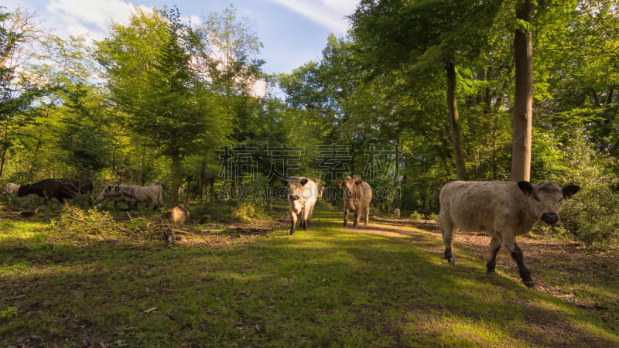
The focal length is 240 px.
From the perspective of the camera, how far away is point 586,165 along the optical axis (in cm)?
1104

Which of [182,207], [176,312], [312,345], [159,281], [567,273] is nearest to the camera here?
[312,345]

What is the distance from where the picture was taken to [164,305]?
13.4 feet

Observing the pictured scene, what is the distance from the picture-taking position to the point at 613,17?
10008 millimetres

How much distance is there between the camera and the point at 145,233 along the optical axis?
29.1ft

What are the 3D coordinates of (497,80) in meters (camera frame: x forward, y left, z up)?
(15.20, -11.98, 5.98)

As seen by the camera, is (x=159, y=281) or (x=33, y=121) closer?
(x=159, y=281)

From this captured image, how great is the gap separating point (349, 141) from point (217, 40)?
15207 mm

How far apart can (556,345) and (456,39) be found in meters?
9.41

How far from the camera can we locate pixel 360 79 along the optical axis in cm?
1422

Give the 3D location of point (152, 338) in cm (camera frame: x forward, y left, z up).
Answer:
(318, 209, -219)

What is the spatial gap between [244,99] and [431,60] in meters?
13.6

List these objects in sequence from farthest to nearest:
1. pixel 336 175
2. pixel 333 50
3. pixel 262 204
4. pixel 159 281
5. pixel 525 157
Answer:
1. pixel 333 50
2. pixel 336 175
3. pixel 262 204
4. pixel 525 157
5. pixel 159 281

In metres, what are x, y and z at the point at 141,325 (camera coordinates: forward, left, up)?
(3.44, 2.42, -2.18)

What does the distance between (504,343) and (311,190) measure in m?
9.72

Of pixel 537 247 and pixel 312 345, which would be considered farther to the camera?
pixel 537 247

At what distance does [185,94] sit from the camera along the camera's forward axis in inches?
504

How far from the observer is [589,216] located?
924cm

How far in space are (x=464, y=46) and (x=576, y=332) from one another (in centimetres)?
1056

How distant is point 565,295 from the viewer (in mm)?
5293

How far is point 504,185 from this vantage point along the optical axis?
242 inches

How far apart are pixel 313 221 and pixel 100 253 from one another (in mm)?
10255

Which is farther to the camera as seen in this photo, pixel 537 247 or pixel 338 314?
pixel 537 247
